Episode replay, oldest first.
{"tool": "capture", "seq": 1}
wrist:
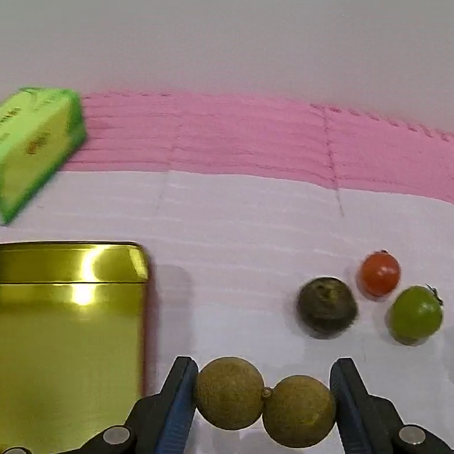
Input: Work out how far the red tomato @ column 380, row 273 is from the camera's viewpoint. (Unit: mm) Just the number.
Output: 250
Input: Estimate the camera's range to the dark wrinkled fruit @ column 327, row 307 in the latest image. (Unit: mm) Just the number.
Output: 227
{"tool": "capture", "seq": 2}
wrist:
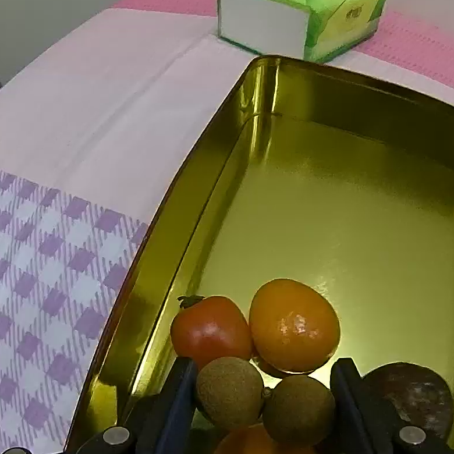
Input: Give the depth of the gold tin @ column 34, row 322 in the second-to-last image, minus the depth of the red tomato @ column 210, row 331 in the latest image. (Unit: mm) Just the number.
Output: 77
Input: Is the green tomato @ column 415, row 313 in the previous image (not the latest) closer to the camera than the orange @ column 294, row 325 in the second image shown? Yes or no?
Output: no
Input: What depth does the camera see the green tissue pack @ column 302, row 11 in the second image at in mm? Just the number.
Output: 209
